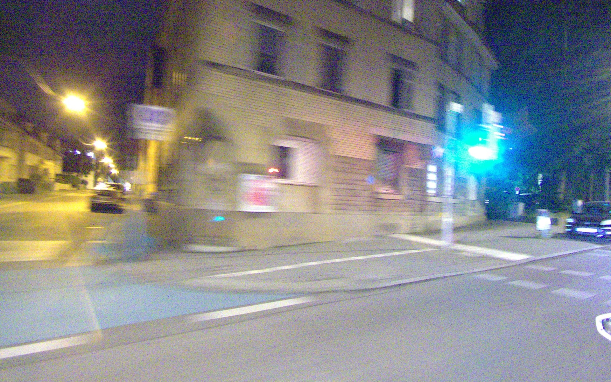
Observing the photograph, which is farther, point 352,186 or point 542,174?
point 542,174

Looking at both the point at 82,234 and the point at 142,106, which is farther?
the point at 82,234

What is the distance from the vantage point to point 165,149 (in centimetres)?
1550

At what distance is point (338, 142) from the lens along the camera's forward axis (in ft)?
35.0

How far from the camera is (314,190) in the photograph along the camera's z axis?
10436mm

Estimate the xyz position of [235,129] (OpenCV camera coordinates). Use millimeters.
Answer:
(-2051, -1745, 8856)

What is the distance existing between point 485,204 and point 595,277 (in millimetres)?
16138

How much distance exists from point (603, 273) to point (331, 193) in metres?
6.87

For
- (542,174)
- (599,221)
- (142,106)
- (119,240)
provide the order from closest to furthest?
(142,106), (119,240), (599,221), (542,174)

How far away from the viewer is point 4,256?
721 centimetres

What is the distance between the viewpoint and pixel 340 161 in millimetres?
10705

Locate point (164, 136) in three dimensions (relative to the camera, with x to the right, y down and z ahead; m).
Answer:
(-3.61, -1.37, 7.85)

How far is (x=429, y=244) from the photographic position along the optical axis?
9765 mm

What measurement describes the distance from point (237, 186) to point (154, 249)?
278 centimetres

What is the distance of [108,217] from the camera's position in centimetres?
1651

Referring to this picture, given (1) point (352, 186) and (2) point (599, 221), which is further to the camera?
(2) point (599, 221)

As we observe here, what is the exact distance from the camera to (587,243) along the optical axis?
10565 mm

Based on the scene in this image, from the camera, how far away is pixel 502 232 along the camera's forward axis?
43.3 ft

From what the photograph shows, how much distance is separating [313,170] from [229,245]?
3.60 metres

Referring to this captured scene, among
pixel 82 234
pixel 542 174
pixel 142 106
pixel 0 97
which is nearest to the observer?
pixel 142 106

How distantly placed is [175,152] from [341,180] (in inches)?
296

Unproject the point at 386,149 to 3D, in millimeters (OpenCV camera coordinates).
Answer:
(3199, -1690, 12681)

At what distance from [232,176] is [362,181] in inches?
185
